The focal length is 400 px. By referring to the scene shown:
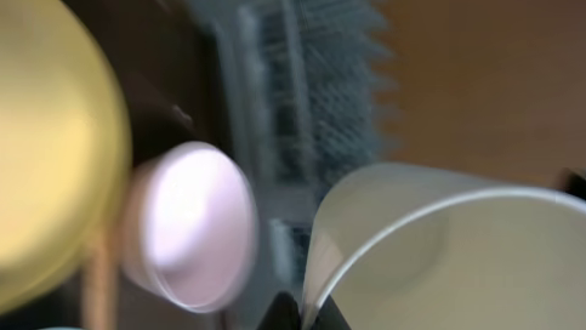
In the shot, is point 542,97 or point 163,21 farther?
point 542,97

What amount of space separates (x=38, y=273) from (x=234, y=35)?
0.795 ft

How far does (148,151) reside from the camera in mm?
312

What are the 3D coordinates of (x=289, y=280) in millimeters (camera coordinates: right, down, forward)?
(-3, 110, 371)

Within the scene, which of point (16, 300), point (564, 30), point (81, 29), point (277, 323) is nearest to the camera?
point (277, 323)

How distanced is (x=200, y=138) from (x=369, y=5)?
0.55m

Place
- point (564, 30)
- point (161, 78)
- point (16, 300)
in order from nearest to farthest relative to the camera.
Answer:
point (16, 300) → point (161, 78) → point (564, 30)

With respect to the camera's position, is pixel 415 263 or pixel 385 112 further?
pixel 385 112

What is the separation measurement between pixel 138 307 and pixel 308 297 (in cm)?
25.4

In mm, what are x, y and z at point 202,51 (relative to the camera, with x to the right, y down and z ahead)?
(-85, -106, 372)

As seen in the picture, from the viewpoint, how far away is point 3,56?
0.726 ft

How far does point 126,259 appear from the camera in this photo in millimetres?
268

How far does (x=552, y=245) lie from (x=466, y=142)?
80.8 centimetres

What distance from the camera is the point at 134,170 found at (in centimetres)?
29.6

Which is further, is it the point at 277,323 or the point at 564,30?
the point at 564,30

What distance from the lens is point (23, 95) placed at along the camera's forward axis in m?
0.23

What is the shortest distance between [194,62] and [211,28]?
0.114 ft

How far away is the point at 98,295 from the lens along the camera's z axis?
263 mm

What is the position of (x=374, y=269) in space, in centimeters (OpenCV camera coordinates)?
(2.9, 3.8, 14.0)

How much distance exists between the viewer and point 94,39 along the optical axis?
0.28 metres

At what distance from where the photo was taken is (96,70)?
25.5 cm

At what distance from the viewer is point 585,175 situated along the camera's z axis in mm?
268

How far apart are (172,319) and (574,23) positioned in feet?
2.90
